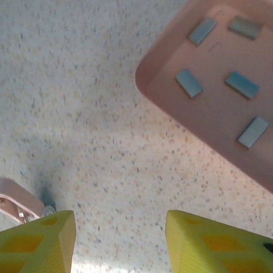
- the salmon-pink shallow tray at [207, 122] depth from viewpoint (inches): 8
